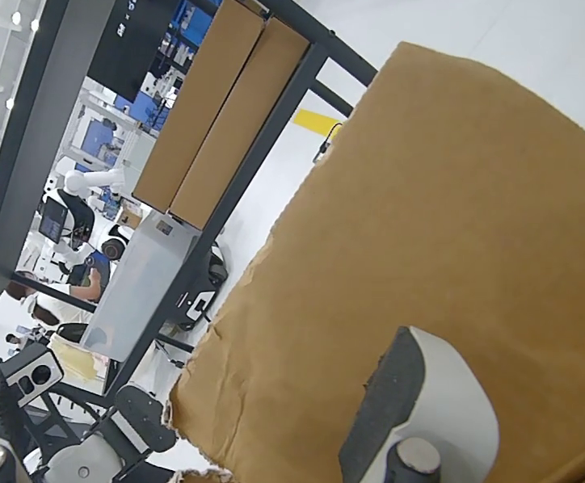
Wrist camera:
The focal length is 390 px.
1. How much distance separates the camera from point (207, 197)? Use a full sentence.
The camera sees point (207, 197) at a depth of 601 mm.
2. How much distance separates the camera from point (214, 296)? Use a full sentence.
The camera sees point (214, 296) at a depth of 2067 mm.
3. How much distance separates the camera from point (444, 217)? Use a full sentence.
The camera sees point (444, 217) at a depth of 120 mm.
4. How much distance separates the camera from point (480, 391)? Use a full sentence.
The camera sees point (480, 391) at a depth of 85 mm.
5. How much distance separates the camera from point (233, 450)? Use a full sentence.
The camera sees point (233, 450) at a depth of 151 mm.
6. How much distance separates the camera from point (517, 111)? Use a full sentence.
The camera sees point (517, 111) at a depth of 116 mm.
